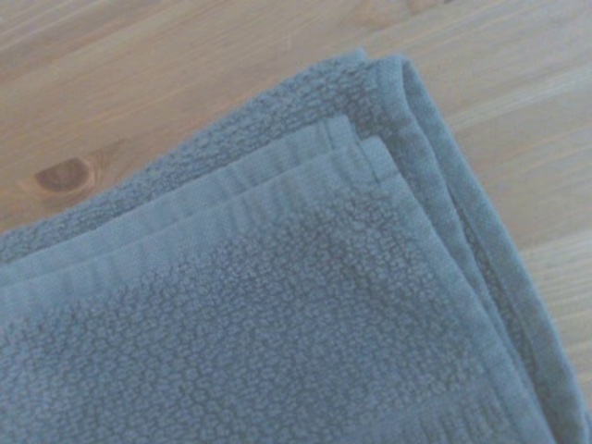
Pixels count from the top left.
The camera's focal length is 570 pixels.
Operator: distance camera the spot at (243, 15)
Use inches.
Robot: 8.8
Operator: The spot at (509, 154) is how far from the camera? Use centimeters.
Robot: 19.2
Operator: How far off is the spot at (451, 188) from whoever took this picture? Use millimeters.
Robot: 193
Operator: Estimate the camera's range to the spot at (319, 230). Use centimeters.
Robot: 19.2
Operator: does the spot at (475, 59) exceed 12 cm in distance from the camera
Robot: yes
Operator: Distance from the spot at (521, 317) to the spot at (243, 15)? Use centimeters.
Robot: 15.0
